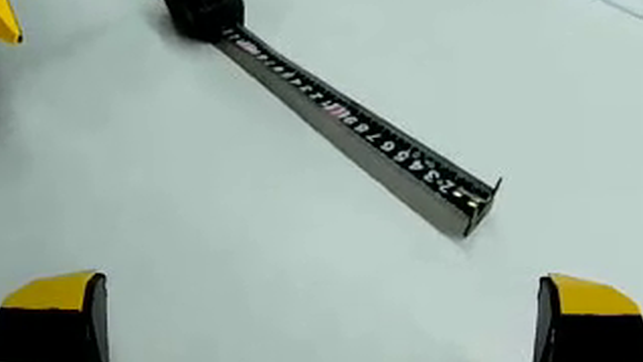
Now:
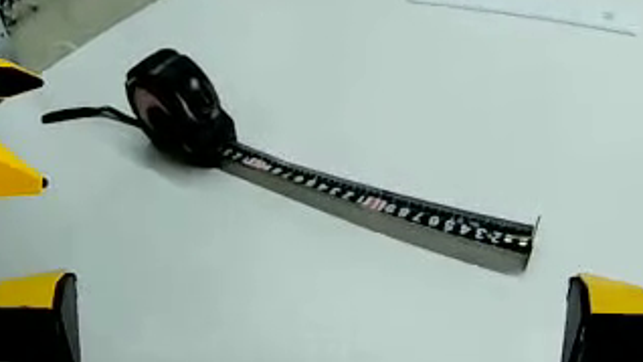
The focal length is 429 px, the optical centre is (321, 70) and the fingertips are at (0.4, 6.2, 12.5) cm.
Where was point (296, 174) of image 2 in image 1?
[278, 64]
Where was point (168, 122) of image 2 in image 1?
out of view
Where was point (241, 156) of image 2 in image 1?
[238, 38]
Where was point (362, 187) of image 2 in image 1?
[334, 92]
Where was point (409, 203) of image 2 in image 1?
[372, 120]
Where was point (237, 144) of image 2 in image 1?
[241, 27]
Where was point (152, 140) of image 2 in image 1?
[169, 9]
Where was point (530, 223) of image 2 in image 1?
[490, 185]
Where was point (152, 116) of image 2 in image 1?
out of view
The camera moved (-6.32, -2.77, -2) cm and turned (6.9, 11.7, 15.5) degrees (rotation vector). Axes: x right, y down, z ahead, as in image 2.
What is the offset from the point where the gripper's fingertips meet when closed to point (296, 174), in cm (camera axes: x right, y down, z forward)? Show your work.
Same point in image 1: (278, 64)
Lens distortion: small
Corrected for the turn = (278, 64) rotated by (-6.9, -11.7, -15.5) degrees = (194, 141)
Shift in x = 194 − 296 = -102 px
Pixels from centre = 194 − 321 = -127 px
Depth = (focal length × move right − pixels from centre × move ahead) ÷ shift = (429 × (-6.32) − (-127) × (-2)) ÷ (-102) = (-2711.28 − 254) ÷ (-102) = -2965.28 ÷ (-102) = 29.1 cm
Right of the camera ≈ -1.8 cm
Down from the camera ≈ 7.2 cm
Offset = (right, down, depth) − fingertips = (-1.8, 7.2, 29.1) − (0.4, 6.2, 12.5) = (-2.2, 1.0, 16.6) cm
Between the fingers? no
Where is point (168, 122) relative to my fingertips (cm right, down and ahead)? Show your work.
Same point in image 1: out of view, so can't triangulate
Depth by eye ≈ 31.6 cm
Right of the camera ≈ -11.8 cm
Down from the camera ≈ 4.0 cm
Offset = (right, down, depth) − fingertips = (-11.8, 4.0, 31.6) − (0.4, 6.2, 12.5) = (-12.2, -2.2, 19.1) cm
Between the fingers? no
